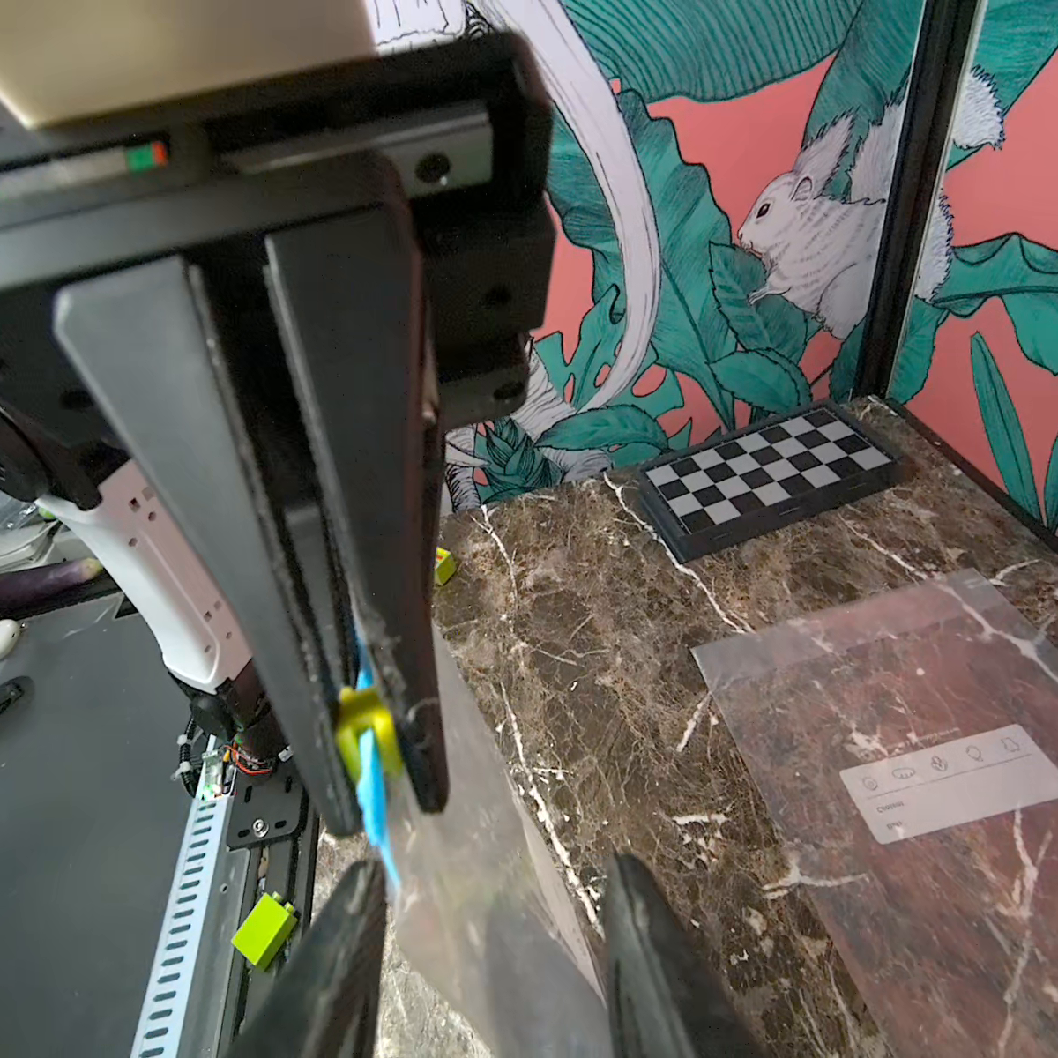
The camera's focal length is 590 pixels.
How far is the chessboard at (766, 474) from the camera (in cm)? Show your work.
Real size ≈ 24.8 cm
Opposite edges: (650, 517), (868, 437)
Apparent size = √((868 - 650)² + (517 - 437)²) = 232 px
Depth = focal length · real size / apparent size = 590 · 24.8 / 232 = 63.1 cm
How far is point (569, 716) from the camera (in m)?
0.542
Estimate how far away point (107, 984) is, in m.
0.475
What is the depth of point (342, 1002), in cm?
6.7
